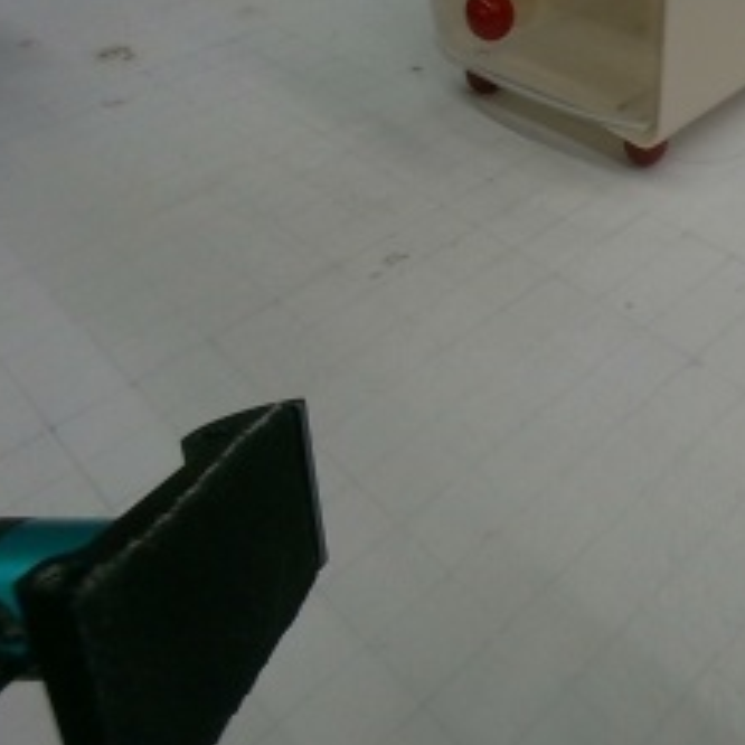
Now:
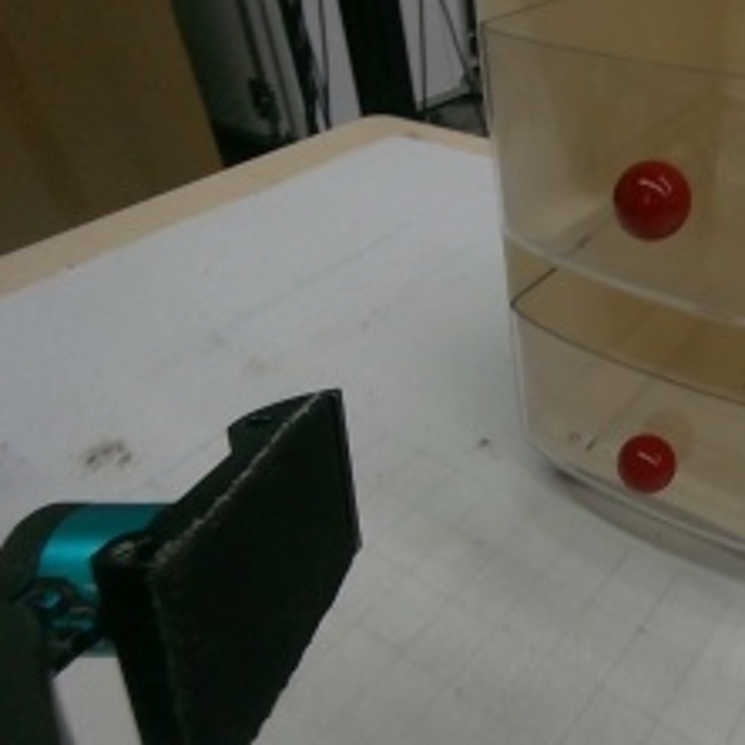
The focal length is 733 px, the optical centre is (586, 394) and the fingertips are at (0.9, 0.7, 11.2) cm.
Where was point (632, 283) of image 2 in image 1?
out of view
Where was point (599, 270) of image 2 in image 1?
out of view
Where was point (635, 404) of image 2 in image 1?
out of view
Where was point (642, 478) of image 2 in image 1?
[483, 22]
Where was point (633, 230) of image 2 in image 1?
out of view
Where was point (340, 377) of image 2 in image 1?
[313, 20]
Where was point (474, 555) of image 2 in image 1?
[379, 131]
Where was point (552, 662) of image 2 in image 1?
[412, 191]
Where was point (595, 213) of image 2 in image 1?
out of view
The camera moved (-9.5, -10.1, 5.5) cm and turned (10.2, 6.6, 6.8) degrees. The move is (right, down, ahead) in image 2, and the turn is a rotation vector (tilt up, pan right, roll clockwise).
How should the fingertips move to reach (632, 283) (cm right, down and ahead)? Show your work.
In image 1: out of view, so can't triangulate
Estimated depth ~ 19.4 cm
Right of the camera = (x - centre x) * depth / focal length = (632 - 586) * 19.4 / 733 = 1.2 cm
Down from the camera = (y - centre y) * depth / focal length = (283 - 394) * 19.4 / 733 = -2.9 cm
Offset = (right, down, depth) - fingertips = (1.2, -2.9, 19.4) - (0.9, 0.7, 11.2) = (0.3, -3.6, 8.2) cm
Between the fingers? no
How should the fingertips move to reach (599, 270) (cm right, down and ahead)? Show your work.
In image 1: out of view, so can't triangulate
Estimated depth ~ 20.1 cm
Right of the camera = (x - centre x) * depth / focal length = (599 - 586) * 20.1 / 733 = 0.4 cm
Down from the camera = (y - centre y) * depth / focal length = (270 - 394) * 20.1 / 733 = -3.4 cm
Offset = (right, down, depth) - fingertips = (0.4, -3.4, 20.1) - (0.9, 0.7, 11.2) = (-0.5, -4.1, 8.9) cm
Between the fingers? no
